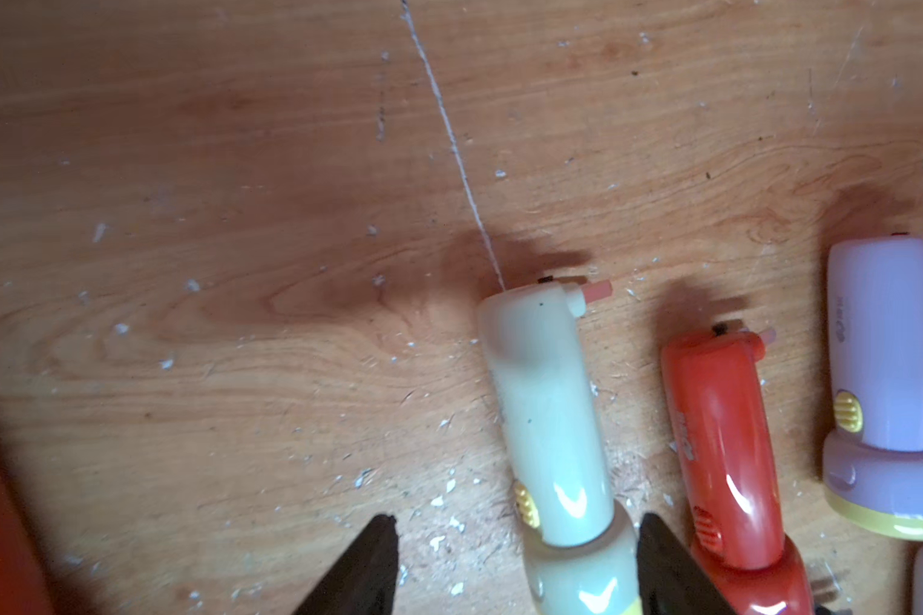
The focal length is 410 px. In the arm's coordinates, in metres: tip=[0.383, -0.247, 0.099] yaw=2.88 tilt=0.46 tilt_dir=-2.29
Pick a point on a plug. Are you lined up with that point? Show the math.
Plug: pixel (595, 290)
Where the gripper would land: (473, 419)
Gap right in the image ≈ 0.049 m
Gap up in the image ≈ 0.052 m
Image right, in the arm's axes = (cos(yaw), sin(yaw)) = (cos(2.88), sin(2.88)) = (-0.966, 0.259)
Image up, in the arm's axes = (-sin(yaw), cos(yaw)) = (-0.259, -0.966)
Move = gap right × image right + gap up × image up = 0.049 × (-0.966, 0.259) + 0.052 × (-0.259, -0.966) = (-0.061, -0.038) m
Goal = tip + move = (0.383, -0.247) + (-0.061, -0.038) = (0.322, -0.285) m
Length of the move = √((-0.061)² + (-0.038)²) = 0.072 m
Lined up (within 0.02 m)? 0.072 ≥ 0.02, so no
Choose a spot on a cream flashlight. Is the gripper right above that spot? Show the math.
Cream flashlight: pixel (548, 417)
Where the gripper would land: (473, 419)
Gap right in the image ≈ 0.022 m
Gap up in the image ≈ 0.010 m
Image right, in the arm's axes = (cos(yaw), sin(yaw)) = (cos(2.88), sin(2.88)) = (-0.966, 0.259)
Image up, in the arm's axes = (-sin(yaw), cos(yaw)) = (-0.259, -0.966)
Move = gap right × image right + gap up × image up = 0.022 × (-0.966, 0.259) + 0.010 × (-0.259, -0.966) = (-0.024, -0.004) m
Goal = tip + move = (0.383, -0.247) + (-0.024, -0.004) = (0.359, -0.251) m
Length of the move = √((-0.024)² + (-0.004)²) = 0.024 m
Lined up (within 0.02 m)? 0.024 ≥ 0.02, so no
